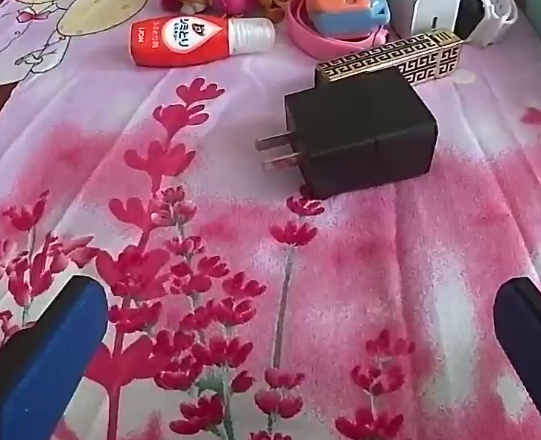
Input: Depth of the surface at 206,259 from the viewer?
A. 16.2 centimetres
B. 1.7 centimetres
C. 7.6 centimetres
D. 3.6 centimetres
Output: A
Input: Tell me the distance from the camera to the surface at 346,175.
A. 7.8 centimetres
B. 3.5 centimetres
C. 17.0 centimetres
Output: C
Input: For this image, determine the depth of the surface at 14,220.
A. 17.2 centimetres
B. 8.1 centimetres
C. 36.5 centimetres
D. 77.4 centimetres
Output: A
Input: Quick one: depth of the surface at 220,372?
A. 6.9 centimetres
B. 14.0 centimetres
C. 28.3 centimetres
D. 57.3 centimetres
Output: B
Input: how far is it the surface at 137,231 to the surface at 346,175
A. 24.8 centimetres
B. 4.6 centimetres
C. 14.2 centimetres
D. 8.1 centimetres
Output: D
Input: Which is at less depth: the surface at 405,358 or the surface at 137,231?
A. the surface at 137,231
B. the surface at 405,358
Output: B
